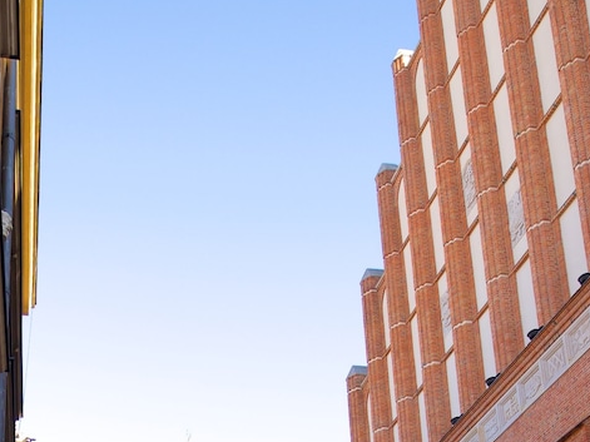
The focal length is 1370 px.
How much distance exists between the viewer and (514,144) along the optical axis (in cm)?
1925

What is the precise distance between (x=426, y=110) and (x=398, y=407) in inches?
193

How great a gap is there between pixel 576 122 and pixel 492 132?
8.79 feet

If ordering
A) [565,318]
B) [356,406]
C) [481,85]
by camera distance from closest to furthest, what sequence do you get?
[565,318] → [481,85] → [356,406]

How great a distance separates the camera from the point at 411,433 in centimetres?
2207

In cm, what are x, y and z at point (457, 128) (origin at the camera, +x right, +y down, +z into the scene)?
(252, -144, 2154)

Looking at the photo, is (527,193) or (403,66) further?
(403,66)

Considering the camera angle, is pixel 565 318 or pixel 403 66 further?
pixel 403 66

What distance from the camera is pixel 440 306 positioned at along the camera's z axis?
21.6 m

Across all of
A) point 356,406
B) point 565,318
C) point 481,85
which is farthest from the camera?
point 356,406

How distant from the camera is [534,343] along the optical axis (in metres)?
17.5

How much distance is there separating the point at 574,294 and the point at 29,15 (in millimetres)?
7598

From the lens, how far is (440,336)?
21.4 meters

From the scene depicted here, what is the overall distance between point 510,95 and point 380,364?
255 inches

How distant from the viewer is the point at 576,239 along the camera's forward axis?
17316mm

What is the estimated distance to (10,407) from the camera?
12.3 meters

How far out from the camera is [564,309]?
55.4 feet

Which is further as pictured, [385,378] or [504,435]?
[385,378]

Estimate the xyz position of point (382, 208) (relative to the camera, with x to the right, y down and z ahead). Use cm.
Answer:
(153, -22, 2430)

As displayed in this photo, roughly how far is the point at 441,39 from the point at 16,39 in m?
13.9

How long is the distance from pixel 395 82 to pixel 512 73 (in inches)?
202

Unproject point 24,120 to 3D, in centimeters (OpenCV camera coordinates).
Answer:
(-278, -103, 1393)

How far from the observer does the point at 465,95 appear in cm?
2082
